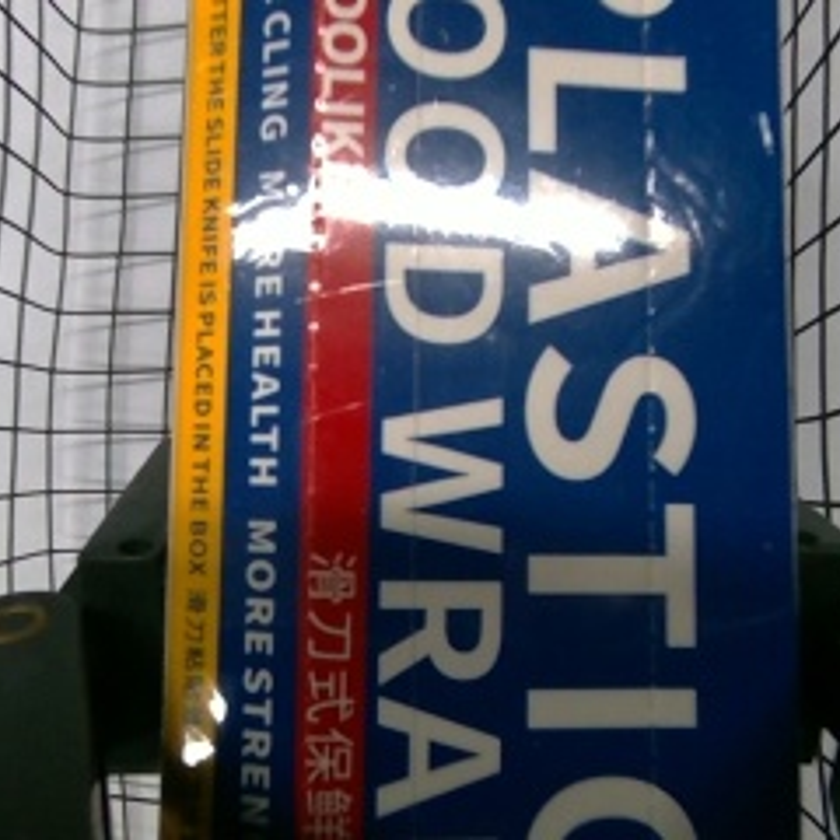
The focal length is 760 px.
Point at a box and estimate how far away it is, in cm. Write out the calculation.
Position in the image: (481, 656)
Opposite edges: (176, 418), (789, 418)
Apparent size = 789 − 176 = 613 px
True size ≈ 4.5 cm
Distance = focal length × true size / apparent size = 760 × 4.5 / 613 = 5.6 cm
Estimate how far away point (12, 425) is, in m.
0.174
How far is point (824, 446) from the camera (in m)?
0.137
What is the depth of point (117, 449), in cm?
16.9
